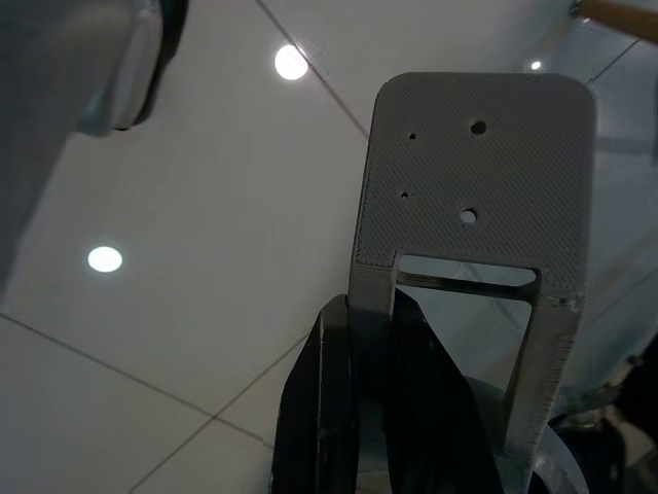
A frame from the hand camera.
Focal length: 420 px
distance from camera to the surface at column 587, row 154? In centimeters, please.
8.6 centimeters
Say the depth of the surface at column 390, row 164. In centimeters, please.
9.5 centimeters
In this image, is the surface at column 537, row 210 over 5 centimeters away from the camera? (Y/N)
Y
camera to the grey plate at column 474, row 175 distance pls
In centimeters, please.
9.0 centimeters
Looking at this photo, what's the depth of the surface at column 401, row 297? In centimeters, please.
9.6 centimeters
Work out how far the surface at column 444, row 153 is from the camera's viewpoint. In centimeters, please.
9.3 centimeters
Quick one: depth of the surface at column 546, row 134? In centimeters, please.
8.9 centimeters
